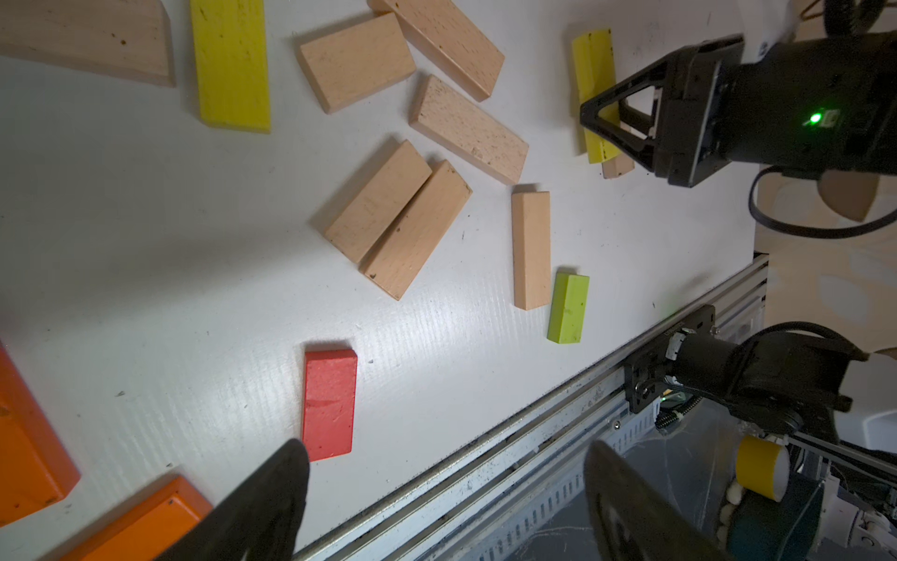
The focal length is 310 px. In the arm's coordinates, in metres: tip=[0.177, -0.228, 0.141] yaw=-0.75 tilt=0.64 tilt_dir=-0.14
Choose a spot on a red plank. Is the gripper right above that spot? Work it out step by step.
Red plank: at (331, 367)
Spot straight below the gripper: (347, 344)
Gap right in the image ≈ -0.011 m
Gap up in the image ≈ -0.009 m
Image right, in the arm's axes = (cos(yaw), sin(yaw)) = (cos(-0.75), sin(-0.75)) = (0.732, -0.682)
Image up, in the arm's axes = (-sin(yaw), cos(yaw)) = (0.682, 0.732)
Move = gap right * image right + gap up * image up = -0.011 * (0.732, -0.682) + (-0.009) * (0.682, 0.732) = (-0.014, 0.001) m
New position = tip + move = (0.177, -0.228) + (-0.014, 0.001) = (0.163, -0.227) m
Length of the move = sqrt((-0.014)^2 + 0.001^2) = 0.014 m
Lined up (within 0.02 m)? 0.014 < 0.02, so yes
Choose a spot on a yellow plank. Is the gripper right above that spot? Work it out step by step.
Yellow plank: at (228, 22)
Spot straight below the gripper: (347, 344)
Gap right in the image ≈ -0.050 m
Gap up in the image ≈ 0.153 m
Image right, in the arm's axes = (cos(yaw), sin(yaw)) = (cos(-0.75), sin(-0.75)) = (0.732, -0.682)
Image up, in the arm's axes = (-sin(yaw), cos(yaw)) = (0.682, 0.732)
Move = gap right * image right + gap up * image up = -0.050 * (0.732, -0.682) + 0.153 * (0.682, 0.732) = (0.068, 0.146) m
New position = tip + move = (0.177, -0.228) + (0.068, 0.146) = (0.245, -0.082) m
Length of the move = sqrt(0.068^2 + 0.146^2) = 0.161 m
Lined up (within 0.02 m)? 0.161 >= 0.02, so no
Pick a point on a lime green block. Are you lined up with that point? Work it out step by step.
Lime green block: at (571, 285)
Spot straight below the gripper: (347, 344)
Gap right in the image ≈ 0.193 m
Gap up in the image ≈ 0.022 m
Image right, in the arm's axes = (cos(yaw), sin(yaw)) = (cos(-0.75), sin(-0.75)) = (0.732, -0.682)
Image up, in the arm's axes = (-sin(yaw), cos(yaw)) = (0.682, 0.732)
Move = gap right * image right + gap up * image up = 0.193 * (0.732, -0.682) + 0.022 * (0.682, 0.732) = (0.156, -0.116) m
New position = tip + move = (0.177, -0.228) + (0.156, -0.116) = (0.333, -0.344) m
Length of the move = sqrt(0.156^2 + (-0.116)^2) = 0.194 m
Lined up (within 0.02 m)? 0.194 >= 0.02, so no
